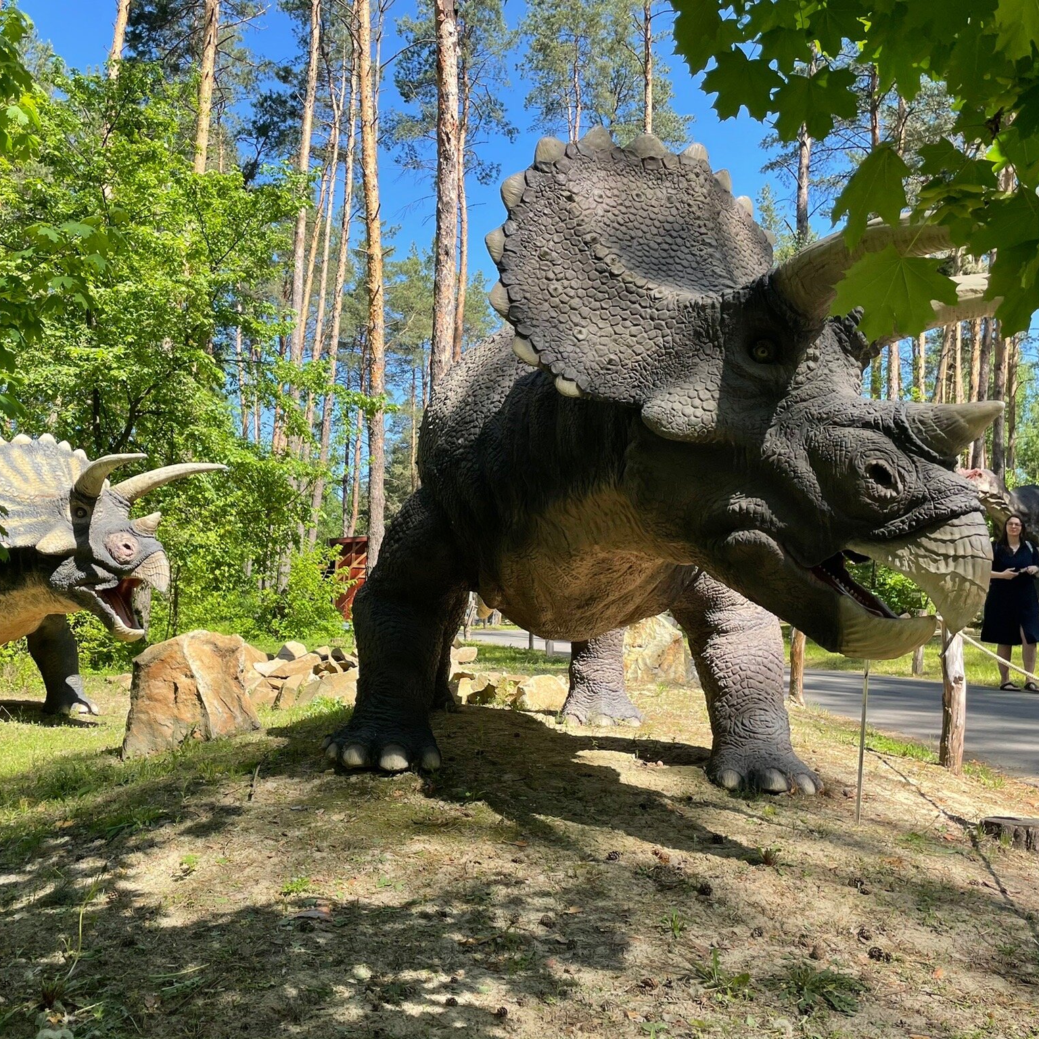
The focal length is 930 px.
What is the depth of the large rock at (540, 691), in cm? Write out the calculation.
Edge pixels: (515, 693), (568, 693)
Actual span ≈ 37.8 cm
Span in pixels = 568 - 515 = 53 px
Depth = focal length · actual span / span in pixels = 930 · 37.8 / 53 = 663.3 cm
